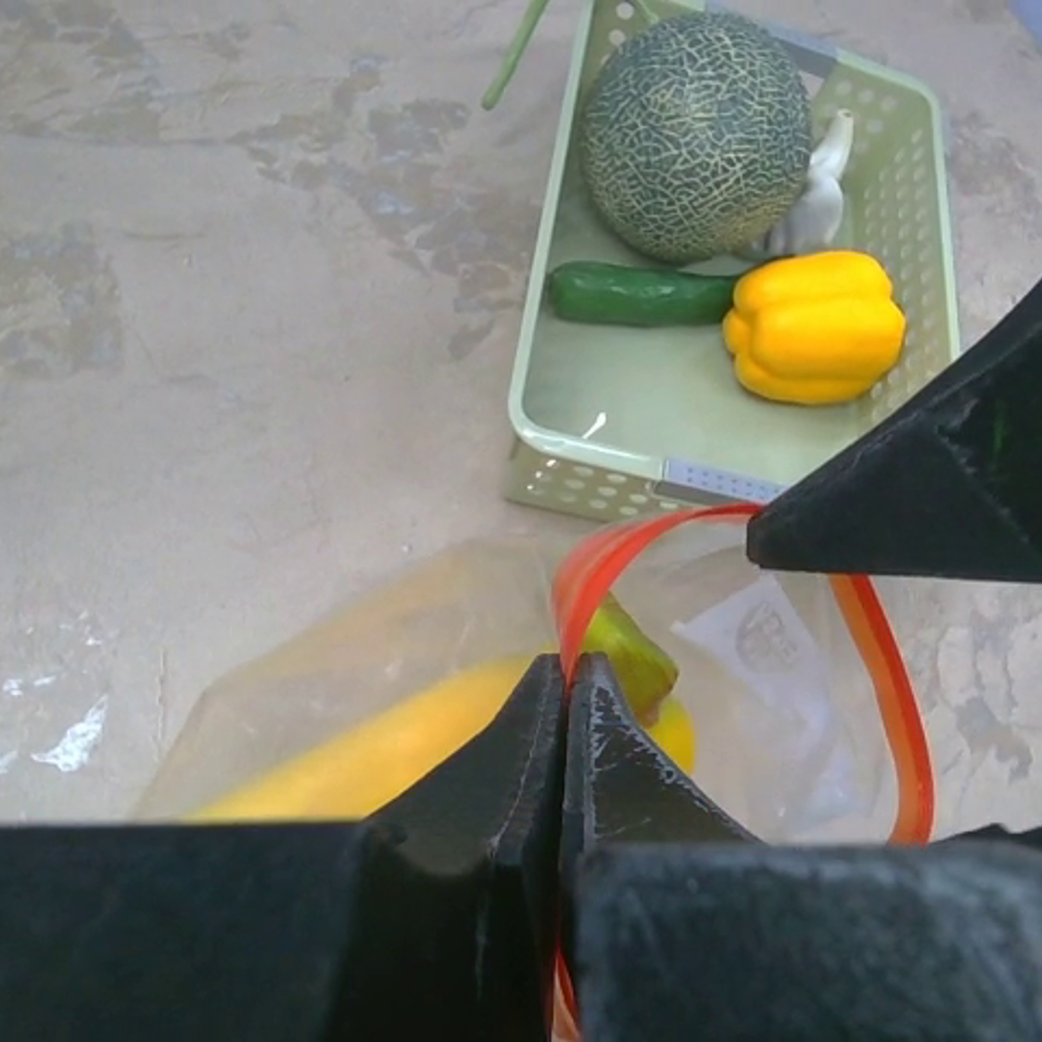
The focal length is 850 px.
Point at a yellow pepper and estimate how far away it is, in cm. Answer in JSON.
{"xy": [812, 326], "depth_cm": 42.0}
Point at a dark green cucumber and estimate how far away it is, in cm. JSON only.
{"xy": [604, 294], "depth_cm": 43.4}
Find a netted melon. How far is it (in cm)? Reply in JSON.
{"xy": [697, 113], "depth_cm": 38.9}
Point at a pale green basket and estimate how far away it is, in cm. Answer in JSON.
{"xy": [634, 422], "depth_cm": 43.9}
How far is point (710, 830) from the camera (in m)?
0.08
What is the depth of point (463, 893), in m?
0.04
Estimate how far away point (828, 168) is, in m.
0.49
